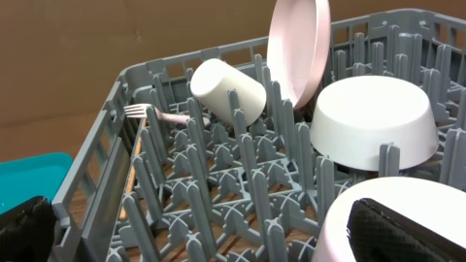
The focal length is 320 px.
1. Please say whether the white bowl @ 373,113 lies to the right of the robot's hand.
Yes
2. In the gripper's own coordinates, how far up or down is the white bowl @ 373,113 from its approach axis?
Down: 59 mm
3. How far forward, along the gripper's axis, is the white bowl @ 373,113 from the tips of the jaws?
184 mm
